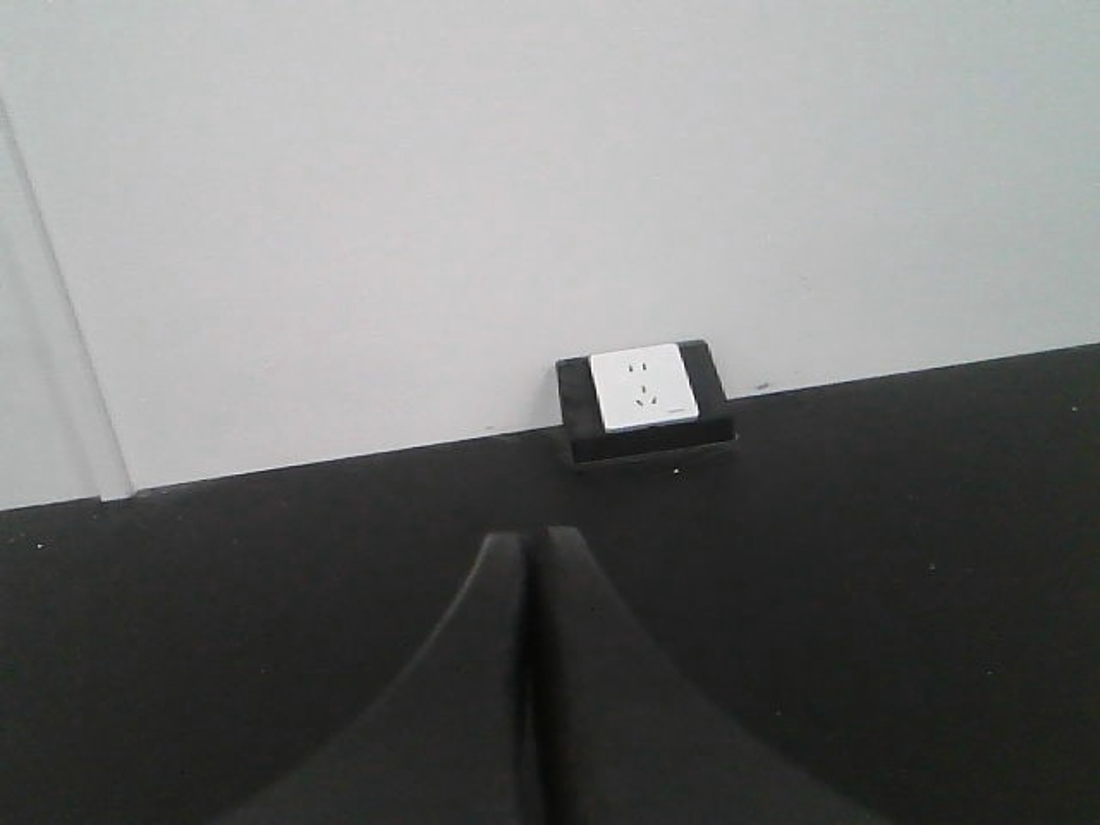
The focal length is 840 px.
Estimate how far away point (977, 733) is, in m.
0.418
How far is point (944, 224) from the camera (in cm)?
79.3
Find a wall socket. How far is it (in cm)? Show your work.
Position in the image: (643, 385)
Edges: (596, 395), (689, 379)
Size in pixels = √((689 - 596)² + (395 - 379)²) = 94 px
True size ≈ 8.7 cm
Distance from the camera = focal length × true size / size in pixels = 840 × 8.7 / 94 = 77.7 cm
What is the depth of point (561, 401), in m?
0.772
